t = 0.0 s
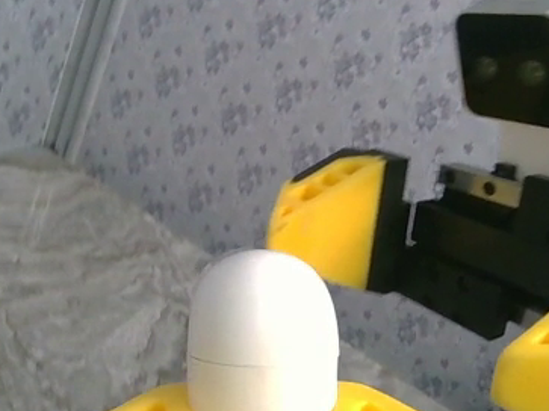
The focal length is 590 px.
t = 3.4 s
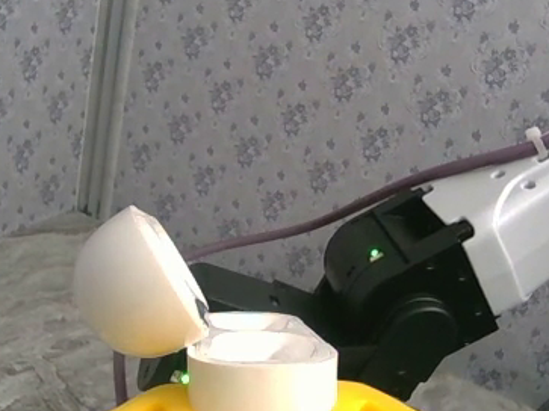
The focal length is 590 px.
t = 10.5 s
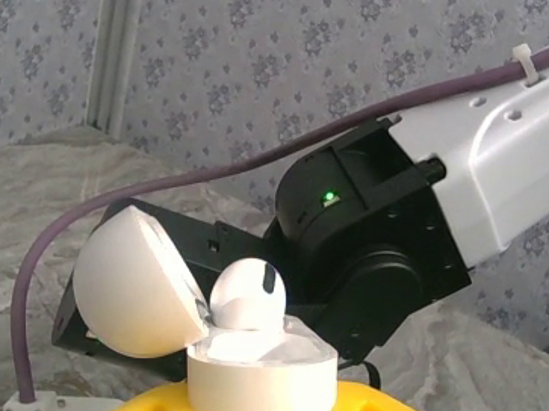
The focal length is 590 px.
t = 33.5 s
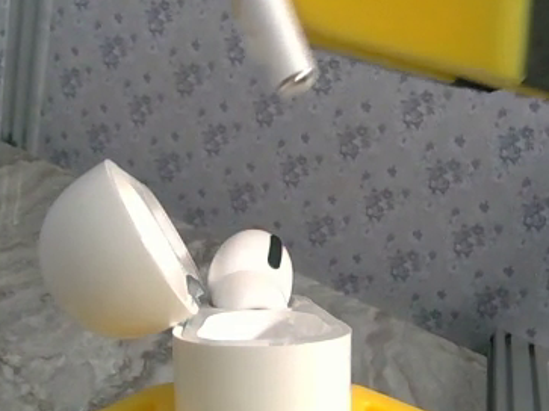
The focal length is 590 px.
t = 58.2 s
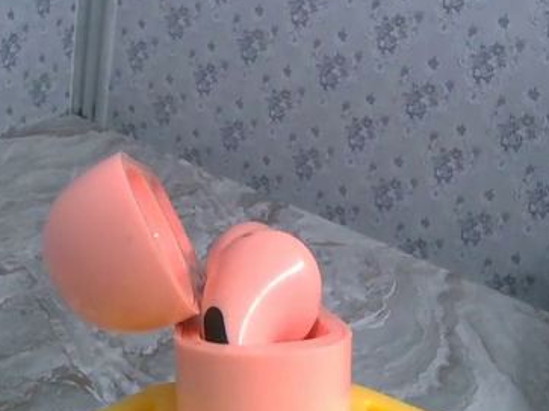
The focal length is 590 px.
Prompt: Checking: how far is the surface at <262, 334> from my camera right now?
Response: Roughly 6.7 cm

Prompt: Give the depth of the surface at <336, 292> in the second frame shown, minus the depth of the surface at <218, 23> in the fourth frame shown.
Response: -42.4 cm

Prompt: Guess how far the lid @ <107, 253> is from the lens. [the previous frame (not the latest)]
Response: Roughly 7.4 cm

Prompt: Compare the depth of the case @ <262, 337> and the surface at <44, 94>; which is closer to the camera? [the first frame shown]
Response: The case @ <262, 337>

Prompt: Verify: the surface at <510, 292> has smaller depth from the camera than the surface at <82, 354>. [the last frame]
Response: No

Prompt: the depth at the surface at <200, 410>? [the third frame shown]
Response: Roughly 7.6 cm

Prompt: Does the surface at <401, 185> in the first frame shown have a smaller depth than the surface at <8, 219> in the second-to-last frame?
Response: Yes

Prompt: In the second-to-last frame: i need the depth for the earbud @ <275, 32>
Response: Roughly 7.9 cm

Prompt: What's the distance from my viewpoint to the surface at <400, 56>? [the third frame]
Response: Roughly 71.1 cm

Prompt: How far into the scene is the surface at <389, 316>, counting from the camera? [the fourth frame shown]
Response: Roughly 72.2 cm

